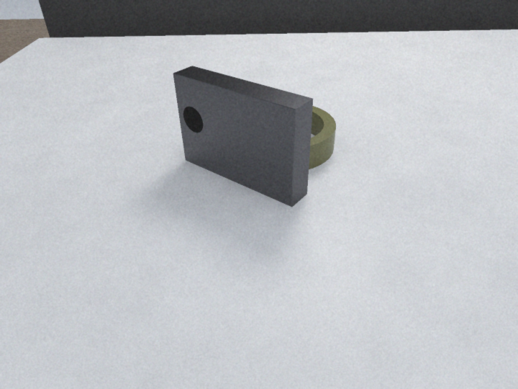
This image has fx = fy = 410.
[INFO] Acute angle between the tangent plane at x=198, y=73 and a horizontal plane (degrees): 0
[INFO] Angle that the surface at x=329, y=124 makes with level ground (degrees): 0
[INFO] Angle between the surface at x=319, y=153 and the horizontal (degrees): 90
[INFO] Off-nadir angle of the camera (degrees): 54
